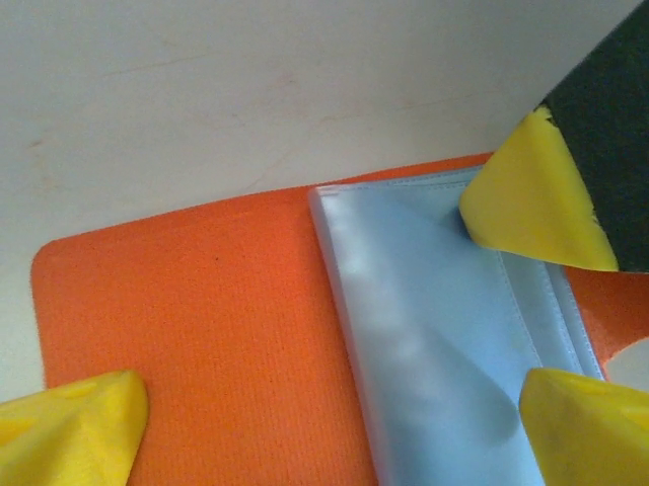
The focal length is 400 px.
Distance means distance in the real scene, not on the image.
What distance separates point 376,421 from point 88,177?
0.328ft

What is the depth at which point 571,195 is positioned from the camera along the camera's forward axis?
7.5cm

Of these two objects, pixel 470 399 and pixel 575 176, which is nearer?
pixel 575 176

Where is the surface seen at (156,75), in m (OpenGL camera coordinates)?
(-0.049, 0.048, -0.114)

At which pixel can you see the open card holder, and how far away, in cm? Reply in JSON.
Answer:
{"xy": [406, 304], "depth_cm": 10.9}

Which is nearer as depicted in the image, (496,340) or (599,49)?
(599,49)

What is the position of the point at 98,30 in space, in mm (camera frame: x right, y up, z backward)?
(-65, 61, -113)

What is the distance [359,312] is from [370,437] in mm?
33

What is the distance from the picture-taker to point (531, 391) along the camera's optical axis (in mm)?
89

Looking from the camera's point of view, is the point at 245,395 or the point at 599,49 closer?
the point at 599,49

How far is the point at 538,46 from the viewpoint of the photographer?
5.59 inches

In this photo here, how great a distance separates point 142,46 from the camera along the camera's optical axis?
11.5 centimetres

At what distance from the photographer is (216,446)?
3.85 inches

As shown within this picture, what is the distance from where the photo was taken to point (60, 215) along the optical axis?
0.336ft

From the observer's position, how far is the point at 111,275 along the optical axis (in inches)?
4.00

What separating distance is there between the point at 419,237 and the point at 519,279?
33mm

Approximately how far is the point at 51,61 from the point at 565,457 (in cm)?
15.7

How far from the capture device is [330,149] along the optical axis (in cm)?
12.0
